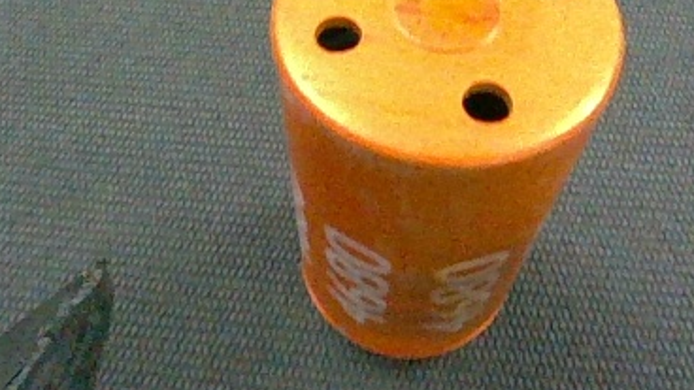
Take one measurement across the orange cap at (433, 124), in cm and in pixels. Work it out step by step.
True size: about 4.1 cm
Endpoints: (271, 39), (558, 190)
Size in pixels = sqrt((558 - 271)^2 + (190 - 39)^2) = 324 px
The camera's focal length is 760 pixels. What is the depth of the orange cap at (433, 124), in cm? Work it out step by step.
Depth = focal length * true size / size in pixels = 760 * 4.1 / 324 = 9.6 cm
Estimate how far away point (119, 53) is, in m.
0.196
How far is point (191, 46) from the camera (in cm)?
19.7
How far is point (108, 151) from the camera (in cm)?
17.9
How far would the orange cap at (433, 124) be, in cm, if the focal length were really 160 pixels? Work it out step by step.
Depth = focal length * true size / size in pixels = 160 * 4.1 / 324 = 2.0 cm
